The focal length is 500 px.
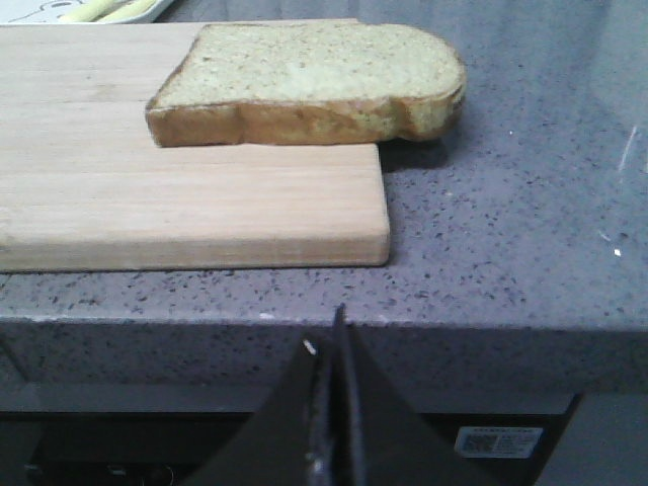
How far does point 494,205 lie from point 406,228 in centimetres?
4.2

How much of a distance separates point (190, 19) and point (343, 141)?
27.3 cm

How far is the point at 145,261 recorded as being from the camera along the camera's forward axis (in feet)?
0.605

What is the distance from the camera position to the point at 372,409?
0.261ft

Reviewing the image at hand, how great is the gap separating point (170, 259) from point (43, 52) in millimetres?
222

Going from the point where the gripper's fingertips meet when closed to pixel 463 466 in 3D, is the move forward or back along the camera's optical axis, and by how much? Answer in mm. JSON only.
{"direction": "back", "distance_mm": 52}

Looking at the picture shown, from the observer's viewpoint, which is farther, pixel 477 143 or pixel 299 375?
pixel 477 143

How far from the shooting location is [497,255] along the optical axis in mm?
190

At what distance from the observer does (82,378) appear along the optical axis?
18.6 centimetres

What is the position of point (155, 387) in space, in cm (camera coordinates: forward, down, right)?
(19.0, 5.9, -6.3)

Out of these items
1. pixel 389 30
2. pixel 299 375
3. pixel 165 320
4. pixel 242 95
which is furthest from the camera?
pixel 389 30

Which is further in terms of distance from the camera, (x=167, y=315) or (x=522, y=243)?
(x=522, y=243)

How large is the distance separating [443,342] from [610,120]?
180 millimetres

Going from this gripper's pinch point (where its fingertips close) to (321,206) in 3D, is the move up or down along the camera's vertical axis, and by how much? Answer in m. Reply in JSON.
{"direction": "up", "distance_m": 0.042}

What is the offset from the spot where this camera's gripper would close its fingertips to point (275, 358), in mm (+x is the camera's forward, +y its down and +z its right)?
(61, 13, -19)

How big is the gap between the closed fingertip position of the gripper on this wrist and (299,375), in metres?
0.027

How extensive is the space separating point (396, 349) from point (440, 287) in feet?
0.090

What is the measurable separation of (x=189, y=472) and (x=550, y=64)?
0.321 metres

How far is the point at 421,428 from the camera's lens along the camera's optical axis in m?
0.074

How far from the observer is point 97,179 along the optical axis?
0.676 feet

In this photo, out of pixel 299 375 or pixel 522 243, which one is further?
pixel 522 243

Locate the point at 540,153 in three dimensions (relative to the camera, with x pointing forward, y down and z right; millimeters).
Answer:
(245, -38, 107)

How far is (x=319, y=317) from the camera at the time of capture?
167 millimetres

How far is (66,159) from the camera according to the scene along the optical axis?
219mm

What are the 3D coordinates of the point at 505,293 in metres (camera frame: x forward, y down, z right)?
(0.175, 0.022, 0.065)

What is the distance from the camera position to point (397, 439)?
0.233 ft

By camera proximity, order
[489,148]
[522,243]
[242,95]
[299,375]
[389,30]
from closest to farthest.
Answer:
[299,375] → [522,243] → [242,95] → [489,148] → [389,30]
